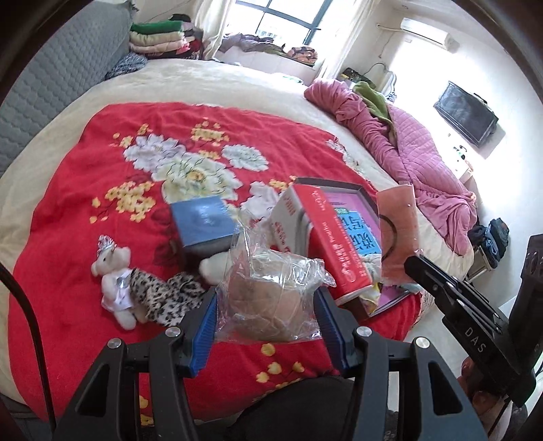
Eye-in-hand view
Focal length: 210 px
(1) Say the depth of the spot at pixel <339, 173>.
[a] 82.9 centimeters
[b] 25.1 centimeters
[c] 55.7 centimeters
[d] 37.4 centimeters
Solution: c
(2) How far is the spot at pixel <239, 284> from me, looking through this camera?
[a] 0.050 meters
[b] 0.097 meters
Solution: b
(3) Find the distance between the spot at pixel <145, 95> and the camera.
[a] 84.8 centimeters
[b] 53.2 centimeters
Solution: b
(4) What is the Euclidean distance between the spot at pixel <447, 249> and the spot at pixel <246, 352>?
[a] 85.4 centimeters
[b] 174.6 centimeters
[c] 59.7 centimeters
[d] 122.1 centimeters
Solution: a
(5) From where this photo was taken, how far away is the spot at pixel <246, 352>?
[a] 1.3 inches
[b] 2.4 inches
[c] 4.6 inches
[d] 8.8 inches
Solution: d
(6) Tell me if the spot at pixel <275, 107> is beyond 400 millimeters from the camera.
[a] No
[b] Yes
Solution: b
